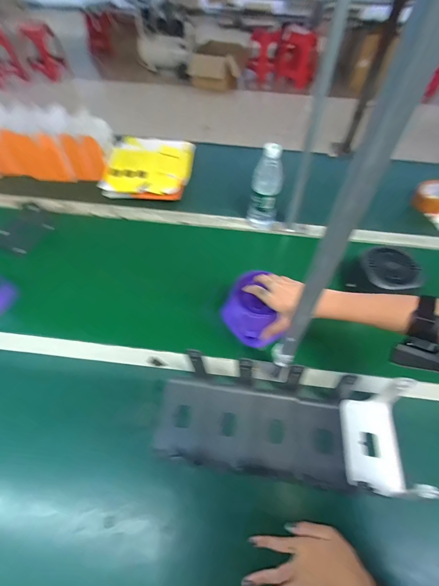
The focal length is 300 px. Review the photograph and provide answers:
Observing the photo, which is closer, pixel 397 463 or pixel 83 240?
pixel 397 463

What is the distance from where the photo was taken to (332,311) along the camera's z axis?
476 mm

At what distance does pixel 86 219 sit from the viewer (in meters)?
0.78

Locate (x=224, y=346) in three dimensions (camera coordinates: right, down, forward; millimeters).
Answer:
(13, 136, 749)

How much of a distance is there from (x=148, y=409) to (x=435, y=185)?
3.476ft

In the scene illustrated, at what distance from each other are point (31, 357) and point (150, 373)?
25.3 cm

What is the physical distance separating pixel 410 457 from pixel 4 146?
1.30 meters

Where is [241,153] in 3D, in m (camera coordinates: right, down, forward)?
(0.080, -0.513, 1.087)

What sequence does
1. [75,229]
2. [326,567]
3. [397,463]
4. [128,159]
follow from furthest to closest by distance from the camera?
[128,159] → [75,229] → [397,463] → [326,567]

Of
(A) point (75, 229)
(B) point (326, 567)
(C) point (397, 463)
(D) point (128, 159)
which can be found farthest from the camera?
(D) point (128, 159)

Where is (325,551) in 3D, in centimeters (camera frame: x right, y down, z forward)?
(15.2, 37.1, 42.4)

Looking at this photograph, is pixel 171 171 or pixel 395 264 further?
pixel 171 171

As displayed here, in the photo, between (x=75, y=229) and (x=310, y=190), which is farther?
(x=310, y=190)

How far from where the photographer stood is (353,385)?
60.1 cm

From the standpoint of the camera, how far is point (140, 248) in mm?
772

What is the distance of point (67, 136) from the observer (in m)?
0.86

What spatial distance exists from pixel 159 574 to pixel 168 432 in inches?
7.35

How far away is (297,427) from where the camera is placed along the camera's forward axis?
54.8cm

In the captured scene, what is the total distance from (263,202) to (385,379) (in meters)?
0.51

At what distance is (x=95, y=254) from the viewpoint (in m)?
0.76

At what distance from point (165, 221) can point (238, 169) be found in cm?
35.8

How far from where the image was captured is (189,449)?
51.6 centimetres

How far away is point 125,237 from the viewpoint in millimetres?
768
